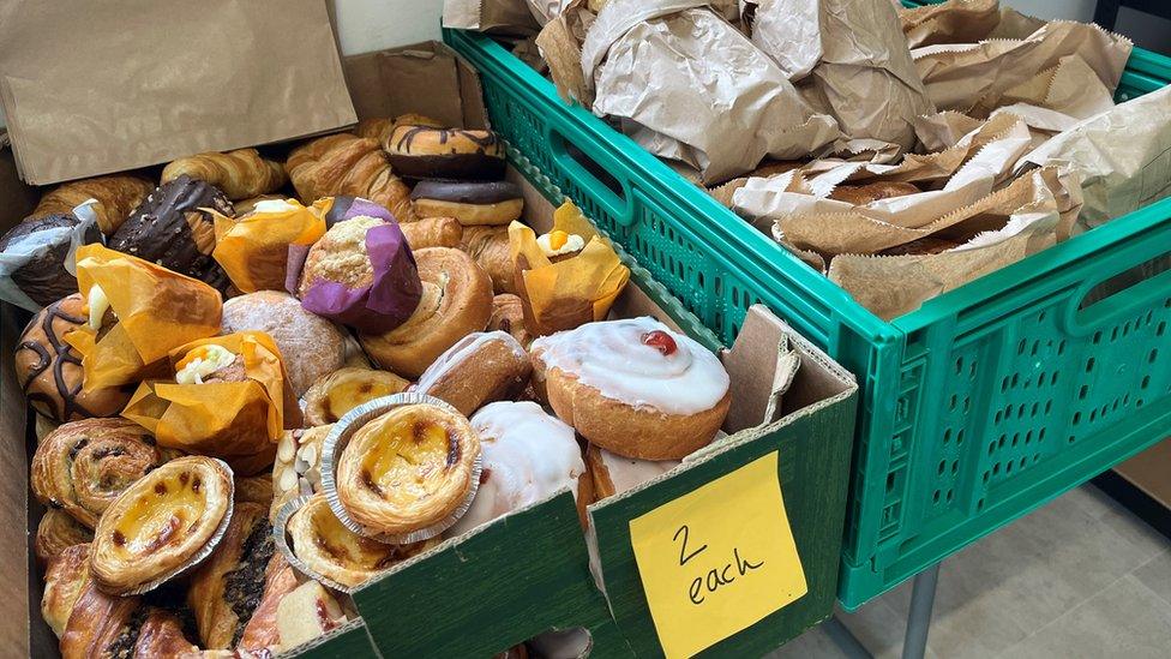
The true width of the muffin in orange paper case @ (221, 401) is 10.5 cm.
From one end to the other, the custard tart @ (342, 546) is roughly 7.7 cm.
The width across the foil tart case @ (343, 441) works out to 8.2 cm.
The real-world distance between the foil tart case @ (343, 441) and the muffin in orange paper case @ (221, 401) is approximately 10.9 cm.
